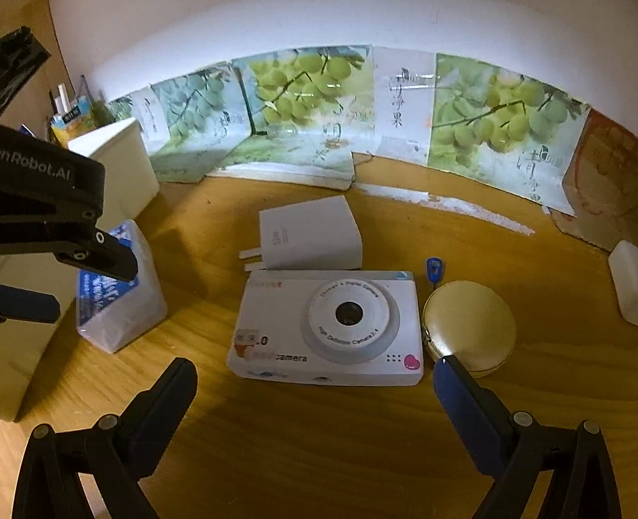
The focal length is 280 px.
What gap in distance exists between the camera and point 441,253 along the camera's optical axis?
17.4 centimetres

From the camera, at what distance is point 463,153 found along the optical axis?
9.70 inches

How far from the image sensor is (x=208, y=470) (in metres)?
0.10

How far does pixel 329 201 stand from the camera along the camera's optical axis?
17.5 cm

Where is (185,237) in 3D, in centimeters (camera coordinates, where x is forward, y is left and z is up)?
(21.0, 10.7, 1.9)

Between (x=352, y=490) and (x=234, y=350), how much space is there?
84 mm

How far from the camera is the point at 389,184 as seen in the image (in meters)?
0.23

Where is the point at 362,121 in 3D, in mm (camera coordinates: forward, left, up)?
(271, -45, 144)

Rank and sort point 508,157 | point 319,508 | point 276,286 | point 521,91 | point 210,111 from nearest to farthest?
point 319,508 < point 276,286 < point 521,91 < point 508,157 < point 210,111

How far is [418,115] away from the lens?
242 mm

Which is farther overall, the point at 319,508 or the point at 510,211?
the point at 510,211

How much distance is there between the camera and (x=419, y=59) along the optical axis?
7.75 inches

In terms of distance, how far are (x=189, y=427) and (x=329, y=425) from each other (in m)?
0.07

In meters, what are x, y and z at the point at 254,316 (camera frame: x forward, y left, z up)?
(0.133, 0.031, -0.027)

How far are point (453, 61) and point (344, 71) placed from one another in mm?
105

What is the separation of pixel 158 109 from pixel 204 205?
0.815 ft

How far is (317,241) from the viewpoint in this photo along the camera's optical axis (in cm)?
15.4

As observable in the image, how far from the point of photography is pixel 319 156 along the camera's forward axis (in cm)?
26.4

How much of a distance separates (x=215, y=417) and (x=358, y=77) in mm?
294

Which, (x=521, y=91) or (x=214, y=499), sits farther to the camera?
(x=521, y=91)

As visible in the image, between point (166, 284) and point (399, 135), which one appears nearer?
point (166, 284)

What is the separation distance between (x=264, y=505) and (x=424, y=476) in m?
0.07

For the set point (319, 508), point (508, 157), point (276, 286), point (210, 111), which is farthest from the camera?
point (210, 111)
